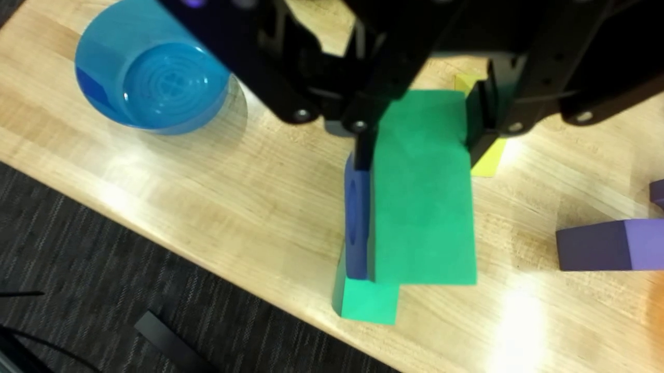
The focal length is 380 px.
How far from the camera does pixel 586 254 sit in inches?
11.87

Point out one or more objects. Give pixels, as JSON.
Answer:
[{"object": "small arch", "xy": [357, 225]}]

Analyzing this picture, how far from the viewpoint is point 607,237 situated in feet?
0.923

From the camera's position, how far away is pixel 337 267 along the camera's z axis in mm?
318
